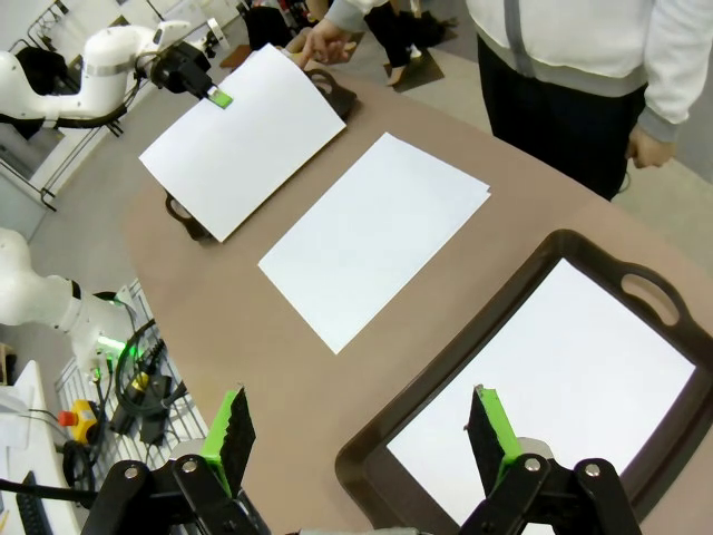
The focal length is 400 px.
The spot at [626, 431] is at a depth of 329 mm.
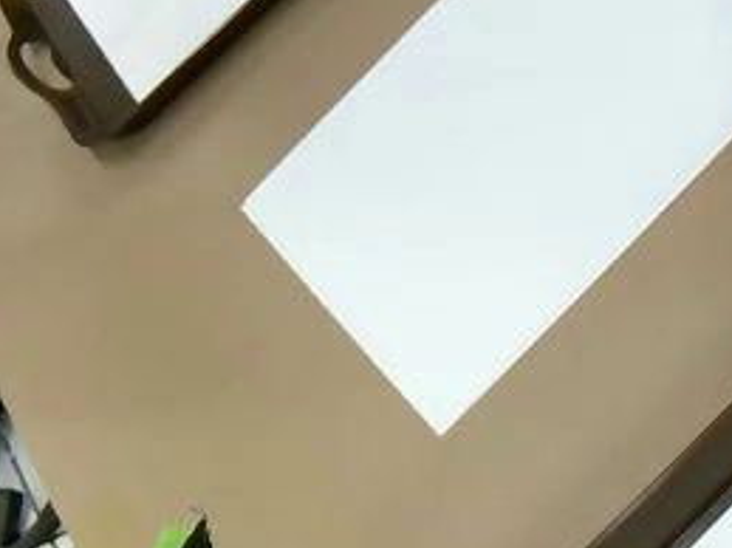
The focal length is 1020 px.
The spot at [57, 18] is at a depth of 808 mm.
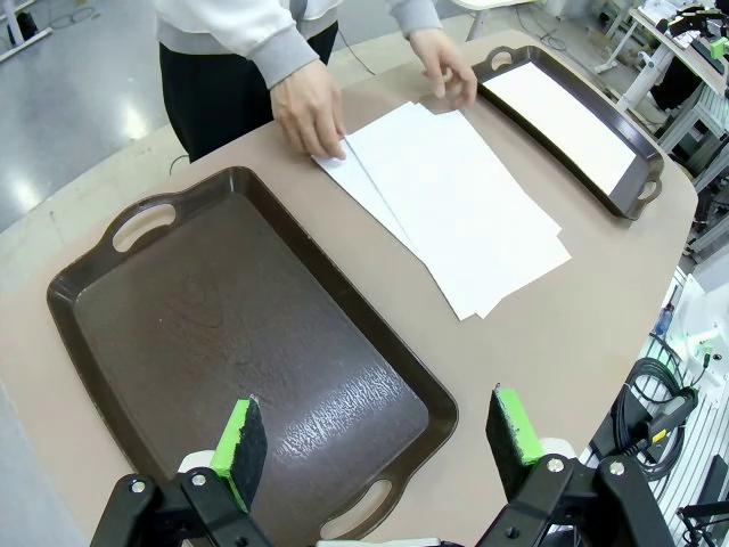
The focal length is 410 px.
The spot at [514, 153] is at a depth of 606 mm.
